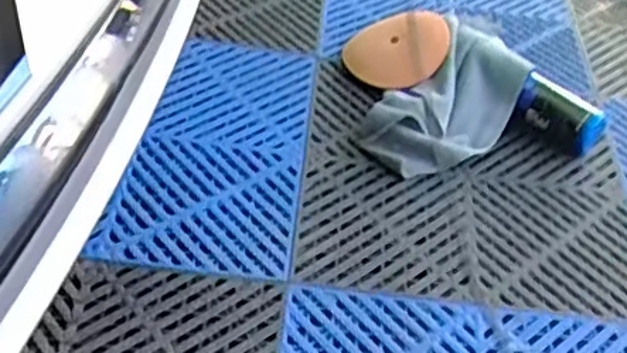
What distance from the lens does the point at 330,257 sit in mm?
881

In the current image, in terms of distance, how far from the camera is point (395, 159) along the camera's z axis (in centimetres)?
99.7

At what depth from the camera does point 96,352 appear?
2.511 ft

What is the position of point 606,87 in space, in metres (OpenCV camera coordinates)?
(0.470, -0.143, 1.279)

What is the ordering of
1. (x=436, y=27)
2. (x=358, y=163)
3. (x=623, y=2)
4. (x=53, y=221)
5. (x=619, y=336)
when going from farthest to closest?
(x=623, y=2)
(x=436, y=27)
(x=358, y=163)
(x=619, y=336)
(x=53, y=221)

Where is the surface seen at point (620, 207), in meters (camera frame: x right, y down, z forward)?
(0.386, 0.039, 1.001)

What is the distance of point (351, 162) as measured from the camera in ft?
3.292

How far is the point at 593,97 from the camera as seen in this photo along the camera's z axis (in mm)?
1154

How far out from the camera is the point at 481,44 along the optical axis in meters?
1.125

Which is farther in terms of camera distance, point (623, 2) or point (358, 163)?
point (623, 2)

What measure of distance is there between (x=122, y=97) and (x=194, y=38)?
2.288ft

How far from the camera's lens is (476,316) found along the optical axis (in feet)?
2.746

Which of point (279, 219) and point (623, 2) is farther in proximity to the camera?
point (623, 2)

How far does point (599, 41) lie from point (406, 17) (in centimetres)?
38.9

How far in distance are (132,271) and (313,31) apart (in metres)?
0.523

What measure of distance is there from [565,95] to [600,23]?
0.296 meters

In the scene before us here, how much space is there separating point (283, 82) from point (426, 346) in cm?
45.1

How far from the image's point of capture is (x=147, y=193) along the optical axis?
927 millimetres

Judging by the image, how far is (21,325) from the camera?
15.00 inches

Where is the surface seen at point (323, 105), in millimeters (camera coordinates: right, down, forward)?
(13, -96, 1088)

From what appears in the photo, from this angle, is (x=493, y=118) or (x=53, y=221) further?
(x=493, y=118)

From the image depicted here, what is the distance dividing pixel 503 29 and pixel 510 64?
0.738 ft

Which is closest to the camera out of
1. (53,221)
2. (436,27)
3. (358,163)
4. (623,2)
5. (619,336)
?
(53,221)
